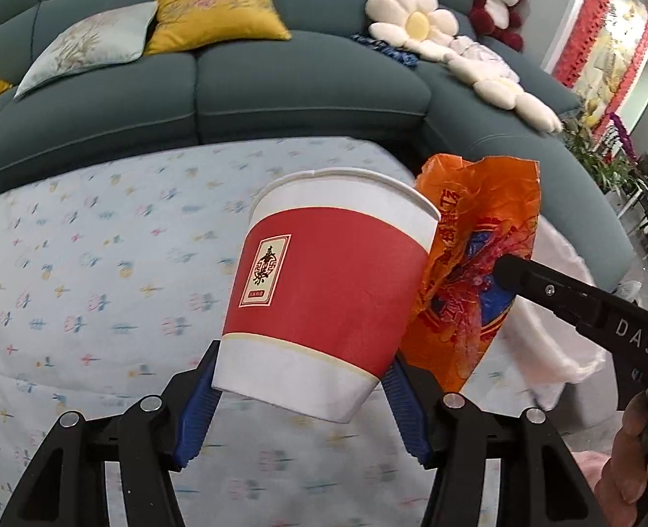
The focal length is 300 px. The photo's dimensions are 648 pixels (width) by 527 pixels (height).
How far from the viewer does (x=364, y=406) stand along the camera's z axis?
0.20m

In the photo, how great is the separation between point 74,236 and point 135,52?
67.0 cm

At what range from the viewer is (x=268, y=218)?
4.10 inches

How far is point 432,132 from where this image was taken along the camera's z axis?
814 millimetres

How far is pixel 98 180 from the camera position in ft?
0.89

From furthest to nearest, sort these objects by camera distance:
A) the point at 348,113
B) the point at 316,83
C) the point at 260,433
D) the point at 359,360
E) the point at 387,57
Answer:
1. the point at 387,57
2. the point at 348,113
3. the point at 316,83
4. the point at 260,433
5. the point at 359,360

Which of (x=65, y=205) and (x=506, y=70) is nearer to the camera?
(x=65, y=205)

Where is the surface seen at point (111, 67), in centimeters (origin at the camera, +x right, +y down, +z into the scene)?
(-55.0, -52.9, 52.1)

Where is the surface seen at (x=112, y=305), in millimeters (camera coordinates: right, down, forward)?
(-173, 35, 202)

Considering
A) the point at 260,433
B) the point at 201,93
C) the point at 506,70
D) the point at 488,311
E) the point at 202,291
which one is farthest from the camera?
the point at 506,70

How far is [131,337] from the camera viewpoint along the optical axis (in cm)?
19.4

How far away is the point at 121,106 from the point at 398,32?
1101mm

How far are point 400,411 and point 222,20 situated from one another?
96.5 cm

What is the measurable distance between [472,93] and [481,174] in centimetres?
94.8

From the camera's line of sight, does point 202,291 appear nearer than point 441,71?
Yes

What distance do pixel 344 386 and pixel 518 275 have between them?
0.10 m

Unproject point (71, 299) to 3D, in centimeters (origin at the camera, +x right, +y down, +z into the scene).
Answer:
(-22.0, 3.2, 19.3)

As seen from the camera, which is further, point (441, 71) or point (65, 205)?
point (441, 71)

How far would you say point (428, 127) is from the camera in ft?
2.71

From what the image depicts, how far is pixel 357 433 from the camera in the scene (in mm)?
192

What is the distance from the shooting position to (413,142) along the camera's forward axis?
0.95 metres

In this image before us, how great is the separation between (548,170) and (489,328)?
0.78 m

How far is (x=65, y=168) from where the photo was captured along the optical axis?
532mm
